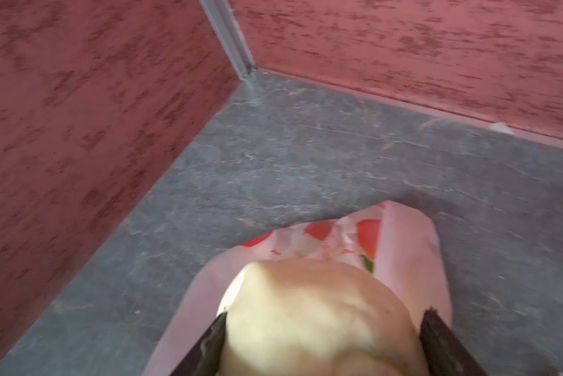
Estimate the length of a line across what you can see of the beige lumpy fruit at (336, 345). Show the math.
Actual size: about 5.4 cm
Opposite edges: (224, 345), (420, 345)
Apparent size = 420 - 224 = 196 px
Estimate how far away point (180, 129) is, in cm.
64.5
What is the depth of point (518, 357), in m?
0.31
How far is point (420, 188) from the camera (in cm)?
44.1
